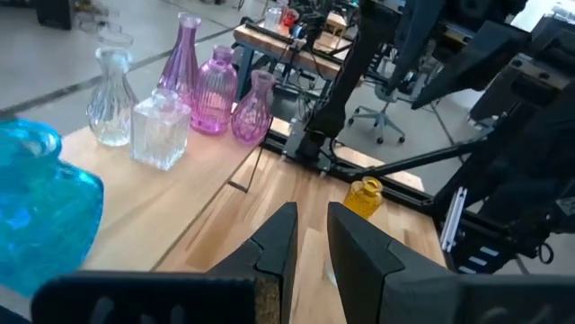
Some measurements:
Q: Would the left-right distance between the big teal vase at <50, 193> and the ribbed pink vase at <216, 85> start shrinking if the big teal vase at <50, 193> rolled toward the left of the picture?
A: no
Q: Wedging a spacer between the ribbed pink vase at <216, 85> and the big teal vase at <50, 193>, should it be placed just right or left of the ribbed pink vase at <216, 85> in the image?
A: left
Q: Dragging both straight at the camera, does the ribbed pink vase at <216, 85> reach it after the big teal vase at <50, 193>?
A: yes
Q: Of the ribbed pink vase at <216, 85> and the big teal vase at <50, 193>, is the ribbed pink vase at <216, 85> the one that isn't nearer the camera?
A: yes
